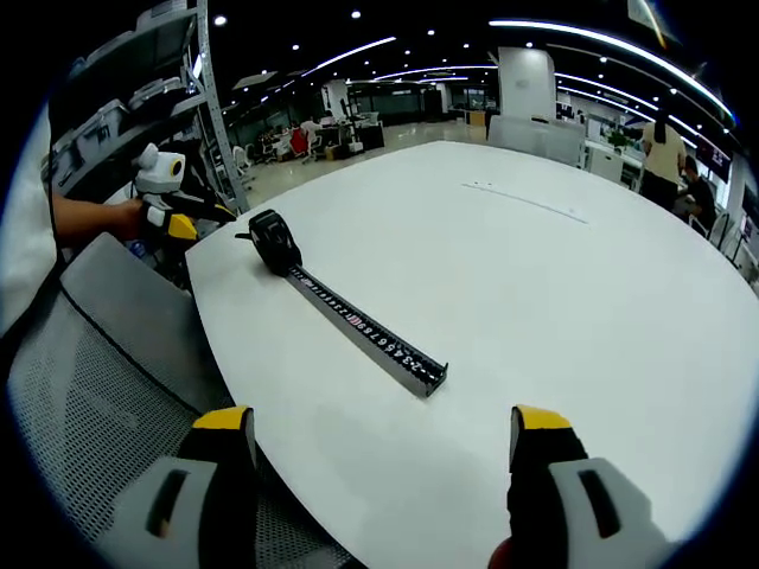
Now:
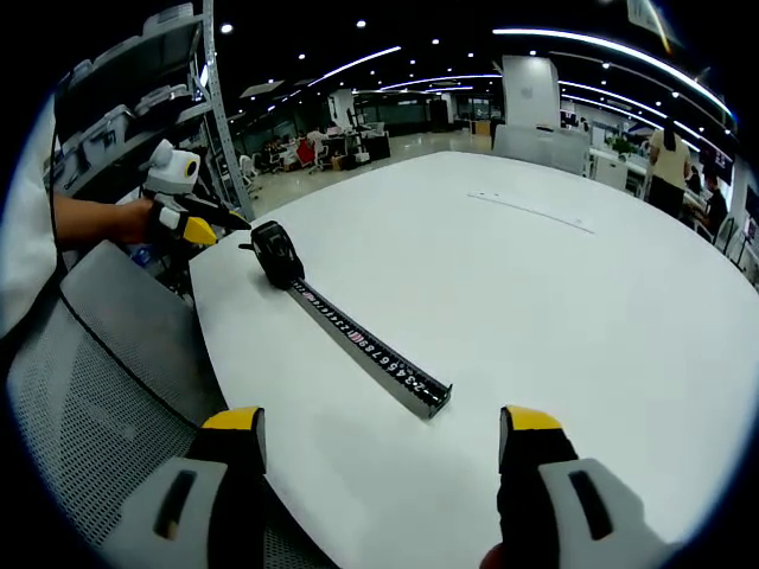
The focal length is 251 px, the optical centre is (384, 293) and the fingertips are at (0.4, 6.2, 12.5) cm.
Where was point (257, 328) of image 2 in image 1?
[256, 315]
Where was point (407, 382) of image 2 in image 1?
[404, 362]
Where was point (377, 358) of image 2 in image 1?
[375, 340]
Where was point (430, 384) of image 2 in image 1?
[427, 364]
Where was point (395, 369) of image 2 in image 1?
[393, 349]
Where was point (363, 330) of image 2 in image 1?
[361, 313]
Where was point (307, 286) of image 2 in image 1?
[305, 272]
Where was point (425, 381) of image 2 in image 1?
[421, 360]
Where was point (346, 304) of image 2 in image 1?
[344, 289]
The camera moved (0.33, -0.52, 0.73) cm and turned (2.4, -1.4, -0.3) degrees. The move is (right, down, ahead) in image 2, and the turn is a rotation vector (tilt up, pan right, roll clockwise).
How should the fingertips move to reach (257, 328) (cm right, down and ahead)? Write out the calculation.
Match in image 1: (256, 315)
Lens distortion: small
With the camera's turn undone = (256, 315) rotated by (-2.4, 1.4, 0.3) degrees = (263, 325)
Disparity in x = 263 - 257 = 6 px, too small to triangulate
Estimated depth ≈ 27.6 cm
Right of the camera ≈ -15.3 cm
Down from the camera ≈ 4.4 cm
From the fingertips = (right, down, depth) - fingertips = (-15.3, 4.4, 27.6) - (0.4, 6.2, 12.5) = (-15.7, -1.8, 15.1) cm
Is that point where the fingertips would close? no
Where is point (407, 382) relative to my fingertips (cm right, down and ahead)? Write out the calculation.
Match in image 1: (404, 362)
Lens distortion: small
With the camera's turn undone = (404, 362) rotated by (-2.4, 1.4, 0.3) degrees = (410, 374)
Disparity in y = 374 - 382 = -8 px, too small to triangulate
Estimated depth ≈ 18.8 cm
Right of the camera ≈ 1.8 cm
Down from the camera ≈ 7.0 cm
From the fingertips = (right, down, depth) - fingertips = (1.8, 7.0, 18.8) - (0.4, 6.2, 12.5) = (1.4, 0.8, 6.3) cm
Is that point where the fingertips would close? no
